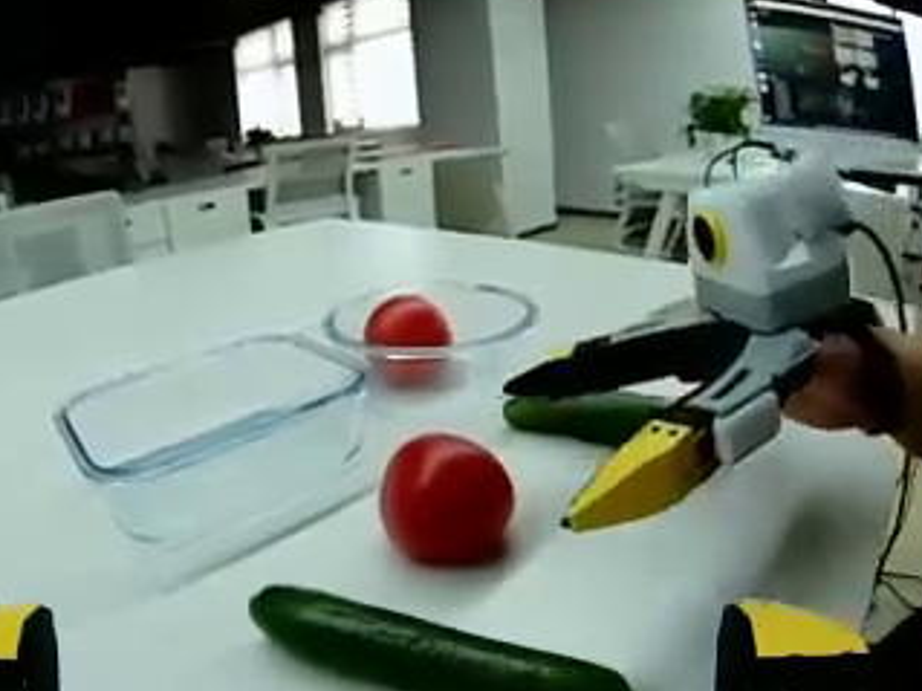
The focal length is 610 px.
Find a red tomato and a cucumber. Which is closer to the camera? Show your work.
Red tomato: at (443, 498), depth ≈ 27.9 cm
Cucumber: at (501, 680), depth ≈ 19.1 cm
Compare the depths: 19.1 < 27.9
Closer to the camera: cucumber
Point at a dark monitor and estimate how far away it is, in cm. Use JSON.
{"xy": [830, 65], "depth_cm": 71.0}
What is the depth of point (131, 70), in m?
3.90
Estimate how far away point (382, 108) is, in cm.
508.1
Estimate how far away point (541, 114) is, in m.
4.22
